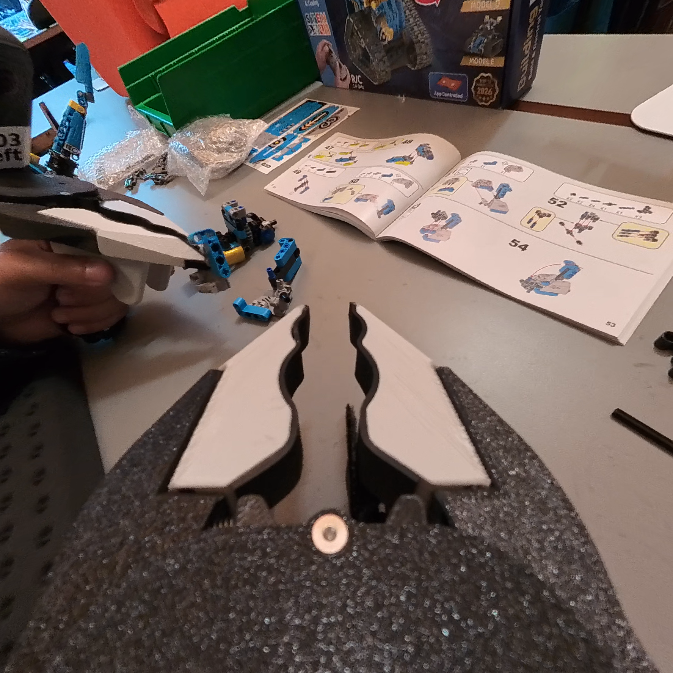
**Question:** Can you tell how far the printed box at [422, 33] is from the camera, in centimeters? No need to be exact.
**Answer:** 34 cm

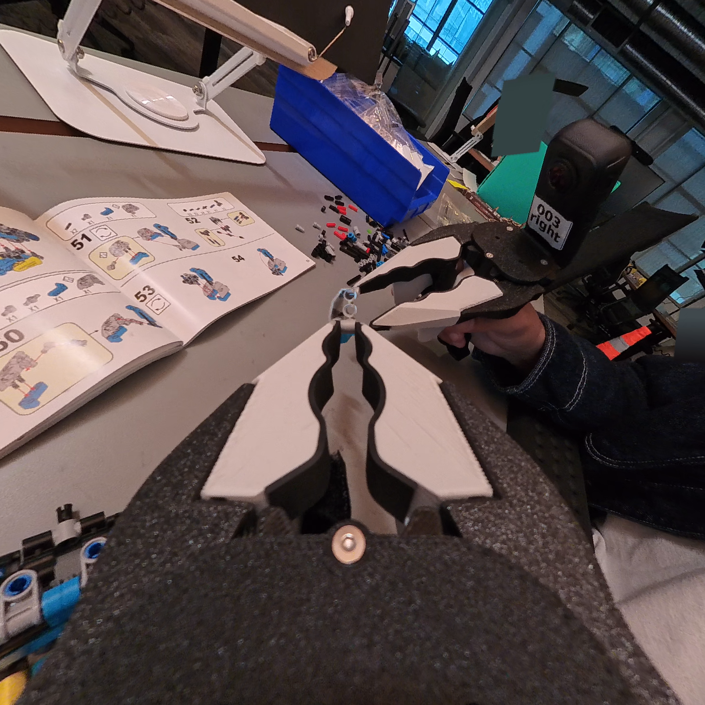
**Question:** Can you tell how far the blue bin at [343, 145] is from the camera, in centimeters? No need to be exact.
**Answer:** 46 cm

